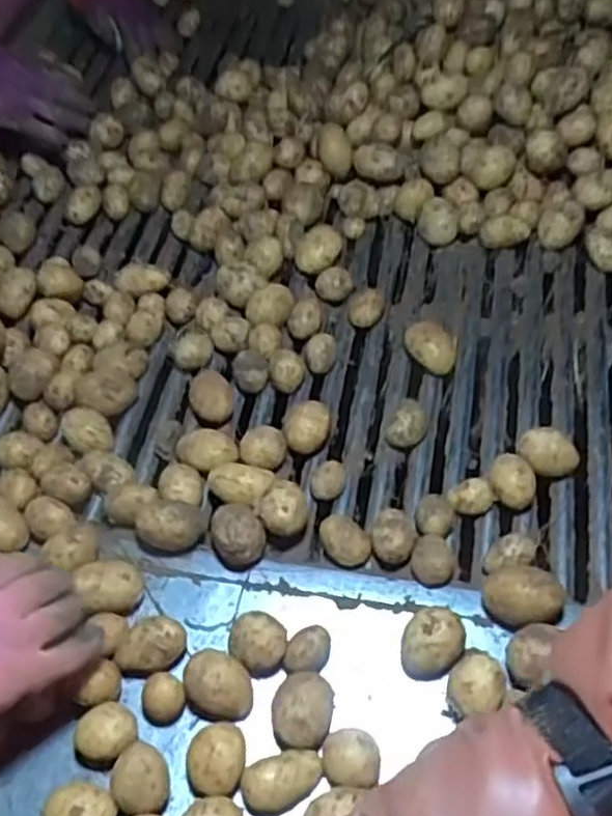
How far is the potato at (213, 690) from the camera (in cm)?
55.6
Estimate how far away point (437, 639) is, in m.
0.544
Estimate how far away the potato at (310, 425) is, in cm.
67.4
